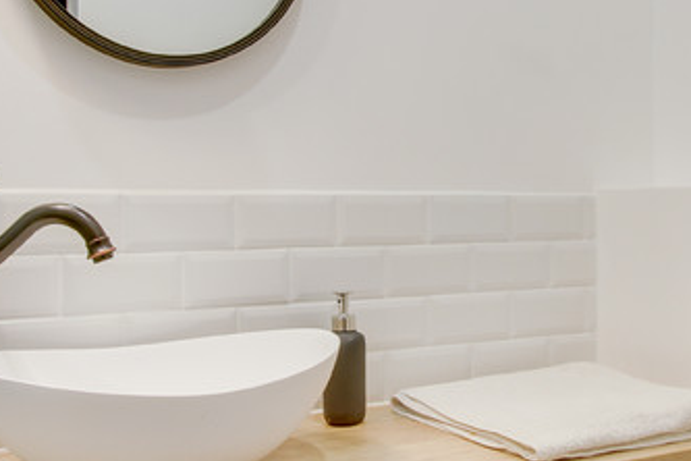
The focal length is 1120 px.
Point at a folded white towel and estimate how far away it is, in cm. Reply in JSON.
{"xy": [565, 412], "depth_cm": 127.9}
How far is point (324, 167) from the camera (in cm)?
141.1
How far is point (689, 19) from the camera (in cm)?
160.7
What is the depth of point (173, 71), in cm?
132.0
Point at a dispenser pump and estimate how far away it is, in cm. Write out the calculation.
Position in the image: (345, 370)
Endpoints: (343, 426), (347, 293)
Size in pixels = sqrt((347 - 343)^2 + (426 - 293)^2) = 133 px
Real size ≈ 15.6 cm
Distance from the camera = focal length * real size / size in pixels = 1120 * 15.6 / 133 = 131.4 cm
